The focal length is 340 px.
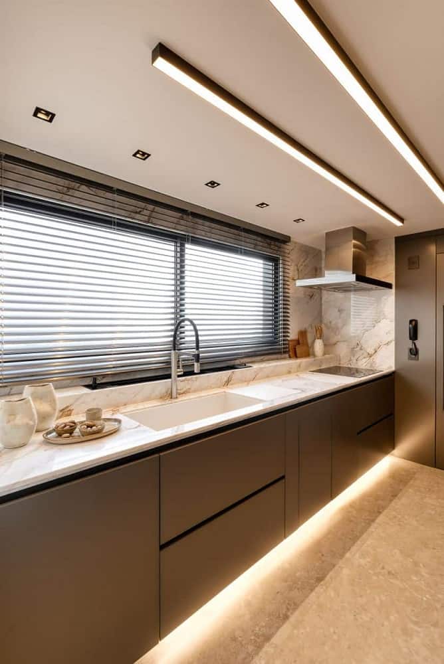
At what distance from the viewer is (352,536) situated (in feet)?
7.41

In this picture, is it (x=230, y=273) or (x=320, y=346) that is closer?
(x=230, y=273)

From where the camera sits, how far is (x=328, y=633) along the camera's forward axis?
61.2 inches

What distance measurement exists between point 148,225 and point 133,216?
11cm

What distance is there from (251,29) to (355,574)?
253cm

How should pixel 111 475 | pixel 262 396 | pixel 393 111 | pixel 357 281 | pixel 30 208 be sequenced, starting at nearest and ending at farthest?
pixel 111 475
pixel 393 111
pixel 30 208
pixel 262 396
pixel 357 281

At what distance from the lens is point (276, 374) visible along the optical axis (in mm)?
3045

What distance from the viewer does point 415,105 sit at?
141 cm

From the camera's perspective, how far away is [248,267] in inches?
120

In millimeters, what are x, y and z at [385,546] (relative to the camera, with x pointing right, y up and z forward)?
(1025, -1351, 2158)

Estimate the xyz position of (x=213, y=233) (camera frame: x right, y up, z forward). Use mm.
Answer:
(-71, 778, 2707)

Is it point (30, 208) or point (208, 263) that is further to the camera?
point (208, 263)

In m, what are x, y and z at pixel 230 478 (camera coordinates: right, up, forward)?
(0.04, -0.71, 1.66)

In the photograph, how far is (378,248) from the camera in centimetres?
357

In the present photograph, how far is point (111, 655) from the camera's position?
1233mm

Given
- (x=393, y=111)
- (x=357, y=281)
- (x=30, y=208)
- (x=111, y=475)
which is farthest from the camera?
(x=357, y=281)

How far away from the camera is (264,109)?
140 centimetres

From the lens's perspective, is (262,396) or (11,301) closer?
(11,301)

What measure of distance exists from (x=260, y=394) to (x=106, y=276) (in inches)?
49.3

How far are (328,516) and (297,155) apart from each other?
2363 mm

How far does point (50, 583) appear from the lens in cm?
108

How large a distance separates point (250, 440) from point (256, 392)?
0.65 meters

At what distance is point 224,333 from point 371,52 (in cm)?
196
